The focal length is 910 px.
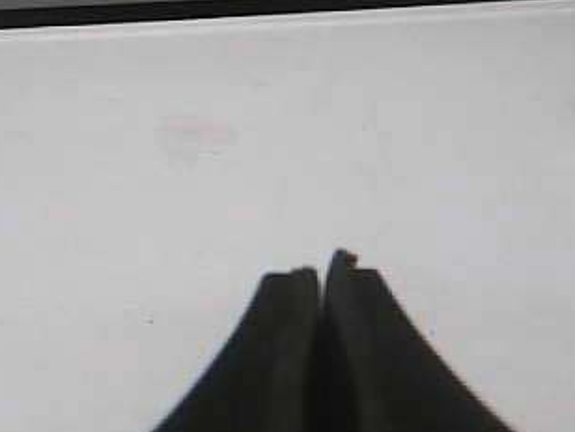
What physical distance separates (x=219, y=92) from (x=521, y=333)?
0.712 ft

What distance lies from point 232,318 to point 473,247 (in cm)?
10.8

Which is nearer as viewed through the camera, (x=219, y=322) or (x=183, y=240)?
(x=219, y=322)

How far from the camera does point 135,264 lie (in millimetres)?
385

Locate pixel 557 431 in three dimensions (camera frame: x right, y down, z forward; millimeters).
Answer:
(92, 72, 318)

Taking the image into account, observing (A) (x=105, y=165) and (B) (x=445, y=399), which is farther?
(A) (x=105, y=165)

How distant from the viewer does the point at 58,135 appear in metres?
0.459

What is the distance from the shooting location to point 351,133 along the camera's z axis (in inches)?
18.15

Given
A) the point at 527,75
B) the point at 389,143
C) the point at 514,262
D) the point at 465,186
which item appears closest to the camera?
the point at 514,262

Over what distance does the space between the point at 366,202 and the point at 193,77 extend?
142mm

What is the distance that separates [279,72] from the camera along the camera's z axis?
20.02 inches

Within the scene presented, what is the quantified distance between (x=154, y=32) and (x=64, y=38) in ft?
0.171

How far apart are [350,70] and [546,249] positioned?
17.1 centimetres

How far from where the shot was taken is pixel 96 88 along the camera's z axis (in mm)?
494

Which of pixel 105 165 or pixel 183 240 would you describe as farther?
pixel 105 165

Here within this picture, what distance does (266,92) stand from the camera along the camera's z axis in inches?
19.33

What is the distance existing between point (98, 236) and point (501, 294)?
0.560 ft

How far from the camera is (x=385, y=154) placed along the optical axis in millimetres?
446

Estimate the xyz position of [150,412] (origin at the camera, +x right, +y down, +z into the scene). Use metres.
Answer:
(-0.047, 0.067, 0.327)

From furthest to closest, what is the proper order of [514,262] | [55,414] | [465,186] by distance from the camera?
[465,186]
[514,262]
[55,414]

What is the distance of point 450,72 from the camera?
1.667 feet

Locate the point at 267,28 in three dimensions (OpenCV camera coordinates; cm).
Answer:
(-1.2, -11.3, 54.8)

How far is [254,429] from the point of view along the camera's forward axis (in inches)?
3.25
